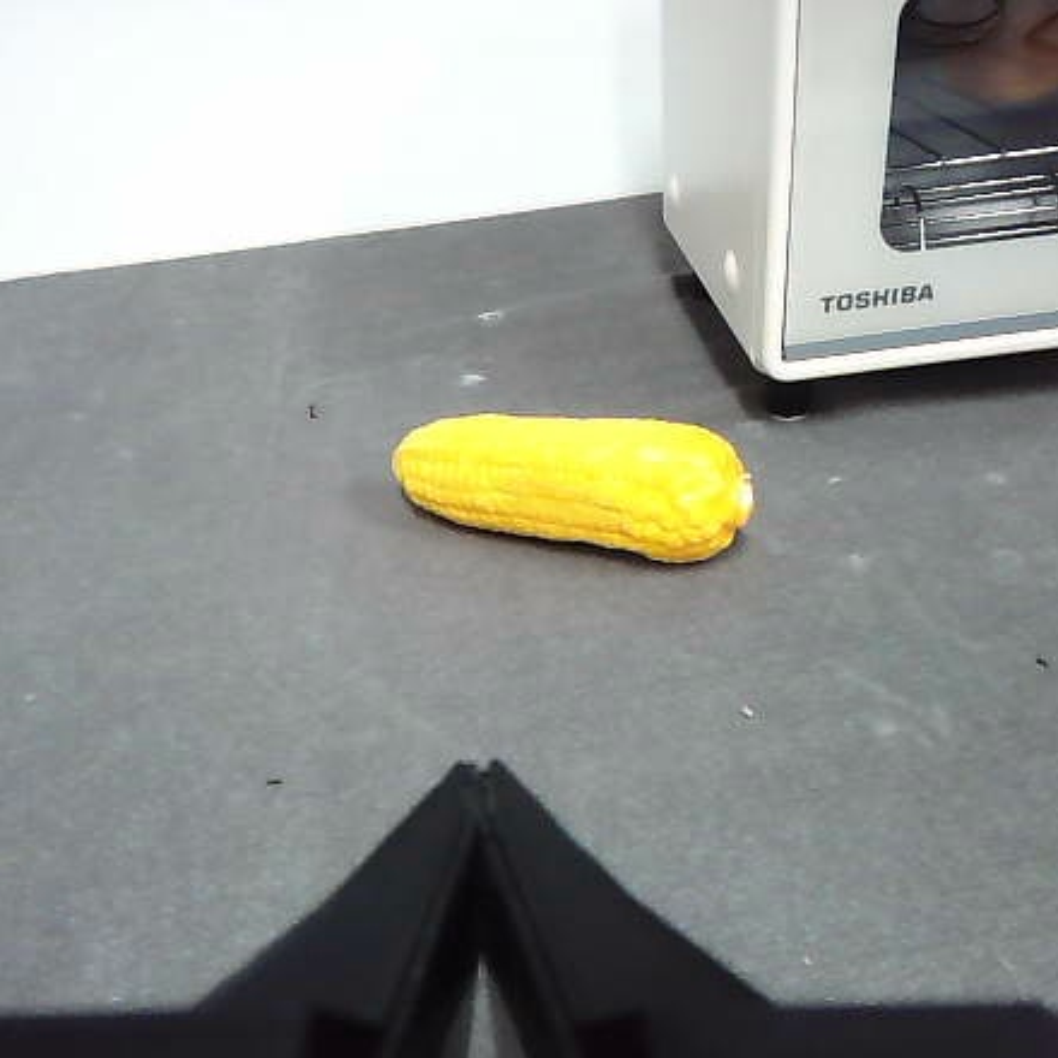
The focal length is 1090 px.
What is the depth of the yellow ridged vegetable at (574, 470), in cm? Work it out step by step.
True size ≈ 4.2 cm
Opposite edges: (562, 540), (584, 419)
Apparent size = √((584 - 562)² + (540 - 419)²) = 123 px
Distance = focal length × true size / apparent size = 1090 × 4.2 / 123 = 37.2 cm
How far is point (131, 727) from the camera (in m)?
0.334
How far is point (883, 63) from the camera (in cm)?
35.4
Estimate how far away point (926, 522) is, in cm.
37.3
